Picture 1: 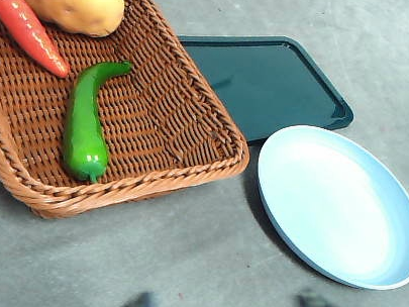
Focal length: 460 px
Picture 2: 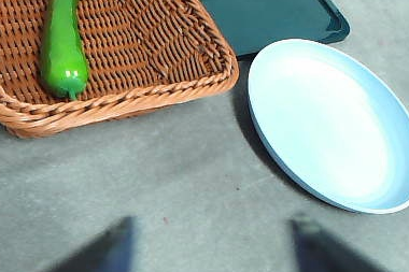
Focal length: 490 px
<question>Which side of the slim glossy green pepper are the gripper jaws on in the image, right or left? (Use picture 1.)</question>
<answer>right</answer>
